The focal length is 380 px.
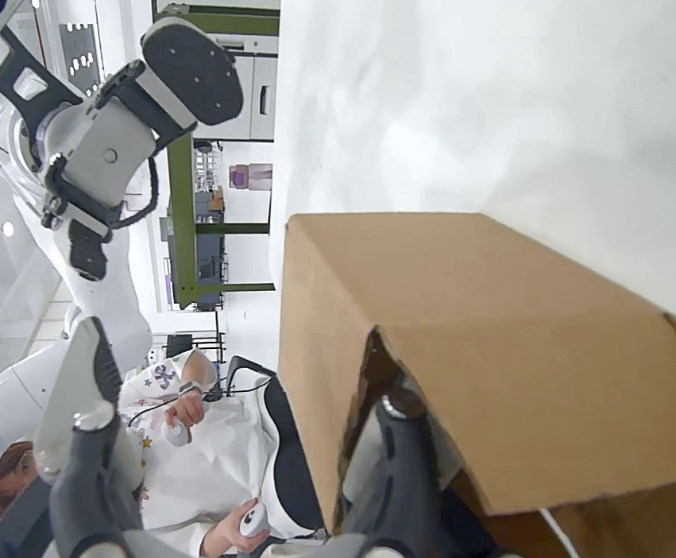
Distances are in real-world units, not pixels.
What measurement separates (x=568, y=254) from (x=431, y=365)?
0.076 meters

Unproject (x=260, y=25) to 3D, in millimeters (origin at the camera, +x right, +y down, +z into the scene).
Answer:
(-130, -431, 632)

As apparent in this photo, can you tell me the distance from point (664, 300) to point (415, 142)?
0.136 metres

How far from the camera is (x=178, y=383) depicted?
89.1 centimetres

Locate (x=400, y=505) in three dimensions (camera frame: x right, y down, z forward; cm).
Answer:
(1.2, 4.1, 6.8)

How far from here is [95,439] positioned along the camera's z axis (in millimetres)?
73

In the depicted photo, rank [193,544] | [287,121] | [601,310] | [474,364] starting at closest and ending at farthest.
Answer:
[474,364]
[601,310]
[287,121]
[193,544]

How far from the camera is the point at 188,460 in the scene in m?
0.819

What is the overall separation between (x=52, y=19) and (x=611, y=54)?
7.250m

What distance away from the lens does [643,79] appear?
0.102 metres

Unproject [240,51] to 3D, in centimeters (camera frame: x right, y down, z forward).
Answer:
(-34.7, -82.6, 133.2)

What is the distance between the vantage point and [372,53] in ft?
0.786

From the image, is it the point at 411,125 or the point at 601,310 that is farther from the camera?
the point at 411,125

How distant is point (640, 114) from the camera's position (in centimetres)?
10.4

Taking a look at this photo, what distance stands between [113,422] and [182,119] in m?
0.181

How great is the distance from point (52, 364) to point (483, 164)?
1.800ft

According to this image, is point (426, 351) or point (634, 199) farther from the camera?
point (634, 199)

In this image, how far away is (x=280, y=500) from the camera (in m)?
0.763

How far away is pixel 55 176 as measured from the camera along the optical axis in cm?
18.3

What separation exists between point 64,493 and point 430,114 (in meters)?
0.200

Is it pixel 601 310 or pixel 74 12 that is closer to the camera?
pixel 601 310

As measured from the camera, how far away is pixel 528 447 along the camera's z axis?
2.62 inches

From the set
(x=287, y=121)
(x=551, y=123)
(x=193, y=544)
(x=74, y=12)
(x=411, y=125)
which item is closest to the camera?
(x=551, y=123)
